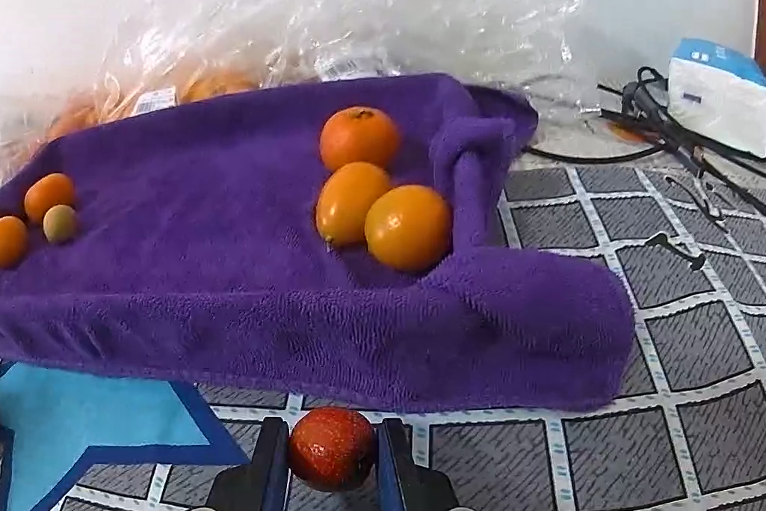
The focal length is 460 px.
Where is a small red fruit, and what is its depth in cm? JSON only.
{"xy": [330, 450], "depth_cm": 10.6}
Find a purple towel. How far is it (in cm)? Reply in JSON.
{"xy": [211, 255], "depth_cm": 21.6}
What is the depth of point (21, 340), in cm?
17.7
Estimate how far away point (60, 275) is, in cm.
23.1
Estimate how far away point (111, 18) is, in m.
0.392
